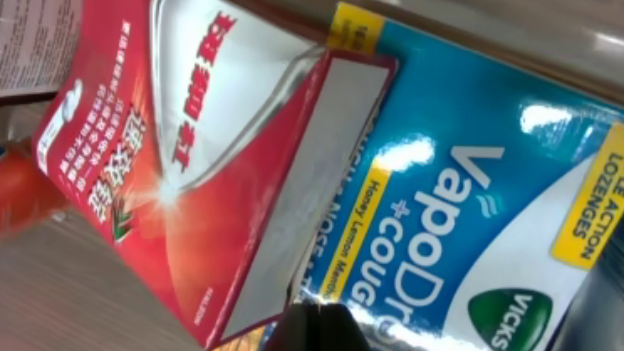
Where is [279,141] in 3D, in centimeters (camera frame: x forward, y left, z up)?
(11.4, 0.7, 0.7)

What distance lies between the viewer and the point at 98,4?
0.133 m

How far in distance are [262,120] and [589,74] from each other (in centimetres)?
9.4

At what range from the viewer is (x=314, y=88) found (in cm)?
11.0

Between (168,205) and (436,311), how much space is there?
7.1cm

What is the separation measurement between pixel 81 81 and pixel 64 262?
0.324 ft

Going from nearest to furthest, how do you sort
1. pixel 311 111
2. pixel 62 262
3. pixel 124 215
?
pixel 311 111 → pixel 124 215 → pixel 62 262

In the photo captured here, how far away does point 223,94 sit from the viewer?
0.386 feet

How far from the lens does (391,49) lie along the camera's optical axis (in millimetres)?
131

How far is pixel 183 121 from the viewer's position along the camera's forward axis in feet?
0.403

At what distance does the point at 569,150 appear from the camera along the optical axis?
123 mm

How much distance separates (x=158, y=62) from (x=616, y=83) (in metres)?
0.121

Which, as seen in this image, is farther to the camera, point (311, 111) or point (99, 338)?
point (99, 338)

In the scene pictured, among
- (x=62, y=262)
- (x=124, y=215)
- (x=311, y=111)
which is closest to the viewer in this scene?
(x=311, y=111)

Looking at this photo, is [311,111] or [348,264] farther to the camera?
[348,264]

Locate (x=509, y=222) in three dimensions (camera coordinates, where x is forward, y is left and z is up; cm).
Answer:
(12.9, -4.6, -1.1)

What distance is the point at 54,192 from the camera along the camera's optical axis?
159mm

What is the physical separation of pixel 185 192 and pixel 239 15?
0.042 m

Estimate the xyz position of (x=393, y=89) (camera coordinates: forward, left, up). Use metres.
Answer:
(0.132, -0.020, 0.021)

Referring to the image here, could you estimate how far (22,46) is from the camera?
13.0cm

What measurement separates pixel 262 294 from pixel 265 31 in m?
0.062

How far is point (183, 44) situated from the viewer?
11.9 cm
